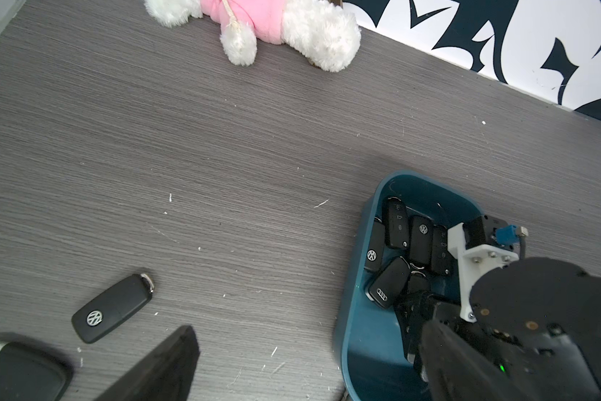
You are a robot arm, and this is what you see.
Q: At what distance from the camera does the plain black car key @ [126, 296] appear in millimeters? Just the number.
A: 241
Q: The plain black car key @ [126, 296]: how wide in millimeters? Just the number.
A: 34
